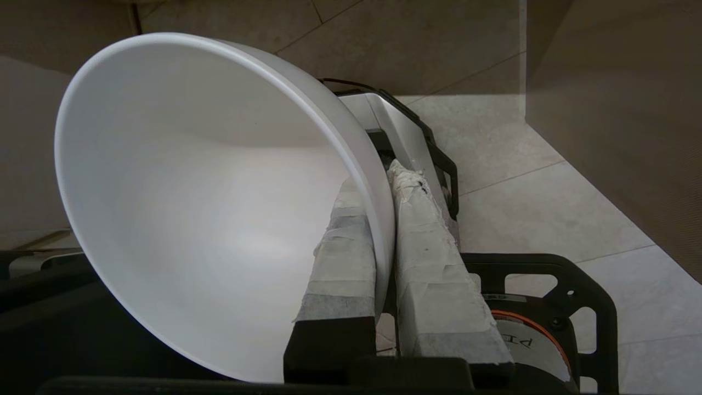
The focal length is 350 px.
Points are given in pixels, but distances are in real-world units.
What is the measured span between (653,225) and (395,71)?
887 millimetres

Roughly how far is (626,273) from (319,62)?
118.2 centimetres

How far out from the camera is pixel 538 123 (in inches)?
32.46

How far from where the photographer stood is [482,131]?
1080 mm

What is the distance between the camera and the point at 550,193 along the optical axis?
108.9 centimetres

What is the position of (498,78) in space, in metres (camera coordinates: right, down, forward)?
(0.415, -0.348, 1.017)

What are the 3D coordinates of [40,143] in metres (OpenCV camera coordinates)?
(-0.897, -0.159, 1.002)

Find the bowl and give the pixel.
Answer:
(208,219)

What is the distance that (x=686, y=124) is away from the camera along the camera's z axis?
26.9 centimetres

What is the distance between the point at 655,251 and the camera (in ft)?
3.484

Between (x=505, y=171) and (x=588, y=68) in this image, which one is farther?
(x=505, y=171)

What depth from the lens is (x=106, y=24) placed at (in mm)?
1145

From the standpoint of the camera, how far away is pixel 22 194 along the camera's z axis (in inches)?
38.24

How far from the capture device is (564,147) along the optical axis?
603 mm

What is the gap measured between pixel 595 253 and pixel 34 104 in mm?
1719

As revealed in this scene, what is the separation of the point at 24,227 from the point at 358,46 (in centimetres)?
109.6

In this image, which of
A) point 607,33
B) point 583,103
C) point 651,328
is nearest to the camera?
point 607,33

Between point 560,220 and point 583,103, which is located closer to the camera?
point 583,103
